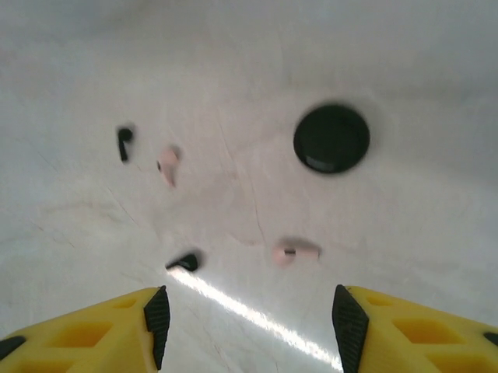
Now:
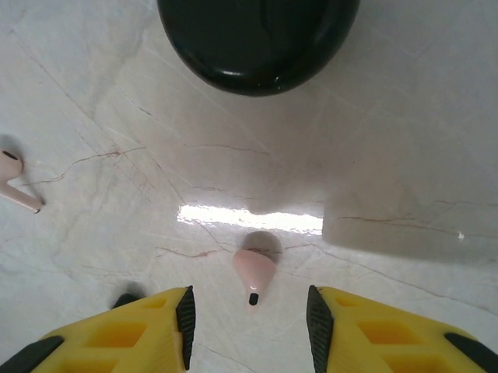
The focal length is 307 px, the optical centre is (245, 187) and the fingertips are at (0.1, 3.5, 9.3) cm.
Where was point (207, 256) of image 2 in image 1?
[253, 244]
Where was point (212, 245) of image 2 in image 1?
[259, 238]
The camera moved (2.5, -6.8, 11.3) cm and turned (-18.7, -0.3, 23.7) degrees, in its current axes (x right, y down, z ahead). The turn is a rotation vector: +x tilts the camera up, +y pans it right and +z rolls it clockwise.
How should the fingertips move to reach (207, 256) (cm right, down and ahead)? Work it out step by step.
Match in image 1: (253, 244)
Lens distortion: small
With the camera's turn undone = (253, 244) rotated by (18.7, 0.3, -23.7) degrees = (256, 137)
Parallax in y = 137 - 256 = -119 px
Pixels from centre = 137 - 187 = -50 px
Depth = (focal length * move down - pixels from centre * move ahead) / parallax = (307 * (-6.8) - (-50) * 11.3) / (-119) = (-2087.6 - (-565)) / (-119) = -1522.6 / (-119) = 12.8 cm
Right of the camera = (x - centre x) * depth / focal length = (207 - 245) * 12.8 / 307 = -1.6 cm
Down from the camera = (y - centre y) * depth / focal length = (256 - 187) * 12.8 / 307 = 2.9 cm
Offset = (right, down, depth) - fingertips = (-1.6, 2.9, 12.8) - (0.1, 3.5, 9.3) = (-1.7, -0.6, 3.5) cm
Is that point where the fingertips would close? no
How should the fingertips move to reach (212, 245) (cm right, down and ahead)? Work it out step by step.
Match in image 1: (259, 238)
Lens distortion: small
With the camera's turn undone = (259, 238) rotated by (18.7, 0.3, -23.7) degrees = (259, 129)
Parallax in y = 129 - 245 = -116 px
Pixels from centre = 129 - 187 = -58 px
Depth = (focal length * move down - pixels from centre * move ahead) / parallax = (307 * (-6.8) - (-58) * 11.3) / (-116) = (-2087.6 - (-655.4)) / (-116) = -1432.2 / (-116) = 12.3 cm
Right of the camera = (x - centre x) * depth / focal length = (212 - 245) * 12.3 / 307 = -1.3 cm
Down from the camera = (y - centre y) * depth / focal length = (245 - 187) * 12.3 / 307 = 2.3 cm
Offset = (right, down, depth) - fingertips = (-1.3, 2.3, 12.3) - (0.1, 3.5, 9.3) = (-1.4, -1.2, 3.0) cm
Is that point where the fingertips would close? no
